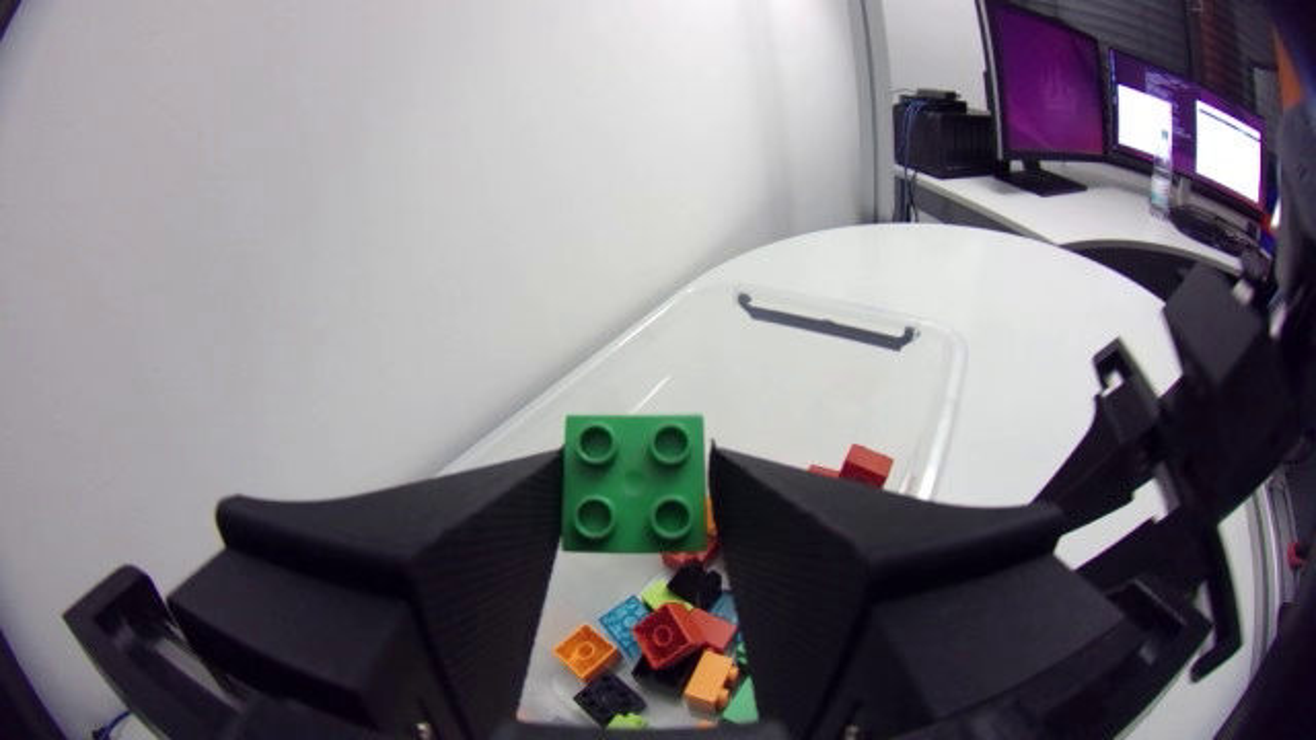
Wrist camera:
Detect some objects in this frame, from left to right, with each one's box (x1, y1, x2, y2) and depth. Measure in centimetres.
1. clear plastic tray: [444, 284, 964, 724]; 31.5 cm
2. orange toy brick: [553, 625, 621, 682]; 25.2 cm
3. blue toy brick: [598, 596, 650, 660]; 26.9 cm
4. red toy brick: [633, 602, 703, 670]; 23.3 cm
5. orange toy brick: [685, 650, 738, 713]; 21.4 cm
6. orange toy brick: [689, 608, 738, 654]; 24.1 cm
7. orange toy brick: [839, 444, 894, 487]; 26.1 cm

